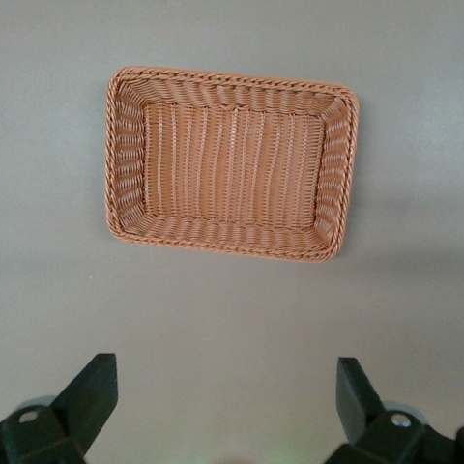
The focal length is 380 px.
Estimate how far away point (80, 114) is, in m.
0.576
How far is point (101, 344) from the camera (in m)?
0.650
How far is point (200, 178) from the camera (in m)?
0.584
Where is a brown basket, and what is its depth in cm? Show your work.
Location: (232, 163)
Edge pixels: (106, 152), (351, 174)
Apparent size = sqrt((351 - 106)^2 + (174 - 152)^2) = 246 px
True size ≈ 34.3 cm
Depth = focal length * true size / apparent size = 380 * 34.3 / 246 = 53.0 cm
